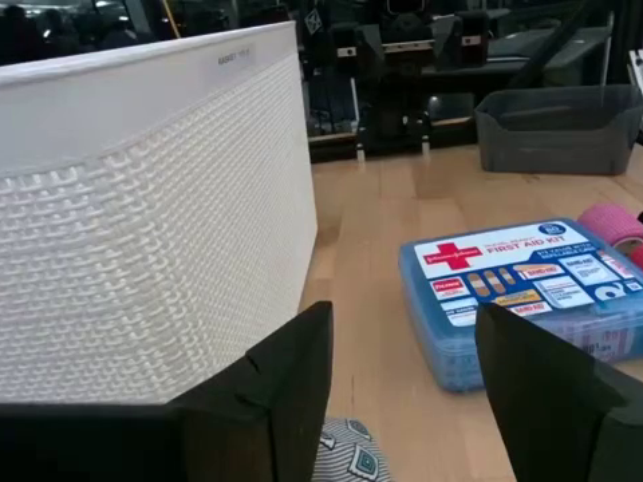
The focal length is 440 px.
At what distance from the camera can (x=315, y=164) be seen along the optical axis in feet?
2.735

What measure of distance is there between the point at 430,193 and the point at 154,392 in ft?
1.628

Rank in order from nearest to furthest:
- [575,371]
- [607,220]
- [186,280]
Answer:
[575,371], [186,280], [607,220]

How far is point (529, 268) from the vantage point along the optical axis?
309 millimetres

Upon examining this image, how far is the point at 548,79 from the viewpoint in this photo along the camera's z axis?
0.769 m

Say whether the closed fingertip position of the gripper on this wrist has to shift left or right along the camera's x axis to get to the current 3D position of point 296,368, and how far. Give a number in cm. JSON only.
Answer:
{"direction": "left", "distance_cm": 2.4}

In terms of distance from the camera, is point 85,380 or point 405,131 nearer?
point 85,380

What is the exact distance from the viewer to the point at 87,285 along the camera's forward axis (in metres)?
0.158

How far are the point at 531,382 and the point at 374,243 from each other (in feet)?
1.407

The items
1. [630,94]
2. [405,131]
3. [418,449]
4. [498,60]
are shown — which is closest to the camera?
[418,449]

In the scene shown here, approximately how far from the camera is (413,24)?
54.6cm

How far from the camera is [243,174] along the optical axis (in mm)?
260

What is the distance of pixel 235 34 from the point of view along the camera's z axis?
25.5 cm

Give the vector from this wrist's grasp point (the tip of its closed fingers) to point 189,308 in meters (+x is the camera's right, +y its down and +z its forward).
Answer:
(-0.075, 0.008, 0.078)

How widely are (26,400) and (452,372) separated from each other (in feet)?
0.723

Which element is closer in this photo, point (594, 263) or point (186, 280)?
point (186, 280)

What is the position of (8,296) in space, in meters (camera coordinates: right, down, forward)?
(-0.109, 0.020, 0.161)

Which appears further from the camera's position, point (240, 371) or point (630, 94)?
point (630, 94)

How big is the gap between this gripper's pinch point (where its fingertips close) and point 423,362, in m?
0.224

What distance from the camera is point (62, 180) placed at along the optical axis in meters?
0.138

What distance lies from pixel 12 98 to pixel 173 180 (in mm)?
59

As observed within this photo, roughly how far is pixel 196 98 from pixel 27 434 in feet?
0.597

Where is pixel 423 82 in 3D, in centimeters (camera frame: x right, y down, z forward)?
(17.3, -26.7, 71.8)

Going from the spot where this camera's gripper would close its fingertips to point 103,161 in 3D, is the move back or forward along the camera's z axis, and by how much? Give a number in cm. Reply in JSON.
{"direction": "forward", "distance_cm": 3.3}

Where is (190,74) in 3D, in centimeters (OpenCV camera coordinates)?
(-5.6, -7.2, 19.3)

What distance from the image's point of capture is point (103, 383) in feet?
0.608

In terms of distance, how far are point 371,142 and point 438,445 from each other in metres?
0.633
